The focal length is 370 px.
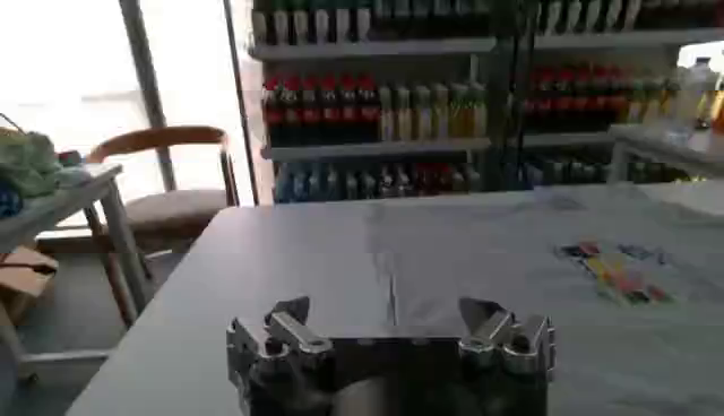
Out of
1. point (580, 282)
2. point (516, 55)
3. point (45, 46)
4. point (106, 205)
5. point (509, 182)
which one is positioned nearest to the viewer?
point (580, 282)

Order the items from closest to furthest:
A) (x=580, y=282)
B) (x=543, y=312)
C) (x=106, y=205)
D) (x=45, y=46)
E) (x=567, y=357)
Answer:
(x=567, y=357), (x=543, y=312), (x=580, y=282), (x=106, y=205), (x=45, y=46)

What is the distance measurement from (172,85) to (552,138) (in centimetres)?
180.7

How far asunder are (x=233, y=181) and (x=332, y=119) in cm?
49.4

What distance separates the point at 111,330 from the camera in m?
1.628

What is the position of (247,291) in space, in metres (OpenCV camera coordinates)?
(-0.144, 0.097, 0.464)

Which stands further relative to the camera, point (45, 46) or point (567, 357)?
point (45, 46)

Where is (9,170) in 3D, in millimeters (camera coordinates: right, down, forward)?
(-768, -93, 807)

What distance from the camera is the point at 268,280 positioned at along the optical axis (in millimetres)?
484

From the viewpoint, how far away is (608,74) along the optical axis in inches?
57.01

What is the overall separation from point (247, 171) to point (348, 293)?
5.717ft

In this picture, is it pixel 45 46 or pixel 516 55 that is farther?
pixel 45 46

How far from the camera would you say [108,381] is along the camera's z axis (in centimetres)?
34.0

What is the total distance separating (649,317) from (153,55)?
2167 millimetres

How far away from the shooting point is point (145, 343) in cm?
38.5

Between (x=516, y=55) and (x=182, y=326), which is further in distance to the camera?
(x=516, y=55)

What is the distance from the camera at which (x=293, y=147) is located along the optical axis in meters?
1.415

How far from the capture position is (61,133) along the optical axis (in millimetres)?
1958

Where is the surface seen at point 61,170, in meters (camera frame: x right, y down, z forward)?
(-0.737, -0.104, 0.905)

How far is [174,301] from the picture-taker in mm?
449

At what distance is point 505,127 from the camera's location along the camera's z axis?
53.16 inches

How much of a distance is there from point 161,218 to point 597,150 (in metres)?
1.886

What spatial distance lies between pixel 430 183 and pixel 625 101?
0.820 m
